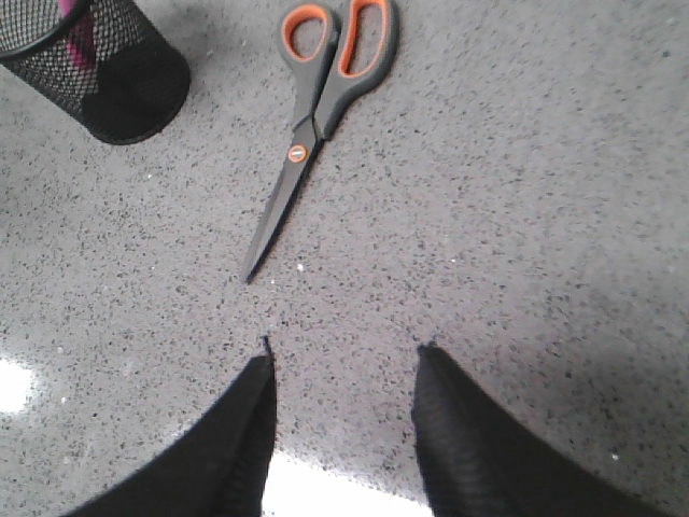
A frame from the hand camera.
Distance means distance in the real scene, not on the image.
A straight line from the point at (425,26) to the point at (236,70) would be 4.9 inches long.
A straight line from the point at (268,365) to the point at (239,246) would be 8.0 inches long.
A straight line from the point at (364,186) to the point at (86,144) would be 7.8 inches long.
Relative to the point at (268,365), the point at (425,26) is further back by 8.5 inches.
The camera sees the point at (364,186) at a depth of 11.7 inches.
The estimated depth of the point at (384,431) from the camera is 9.9 inches.
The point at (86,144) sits 14.2 inches from the camera.
